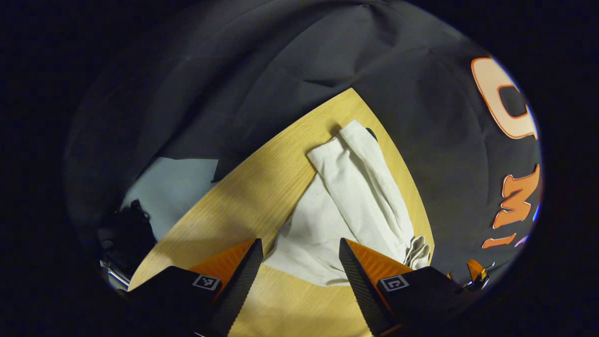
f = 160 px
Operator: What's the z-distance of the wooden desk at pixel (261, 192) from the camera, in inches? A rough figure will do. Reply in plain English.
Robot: Its depth is about 7 inches.
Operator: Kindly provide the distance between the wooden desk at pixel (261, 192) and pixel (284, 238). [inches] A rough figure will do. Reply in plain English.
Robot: About 3 inches, straight-line.
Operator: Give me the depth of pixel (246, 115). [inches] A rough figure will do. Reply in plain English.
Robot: Roughly 19 inches.
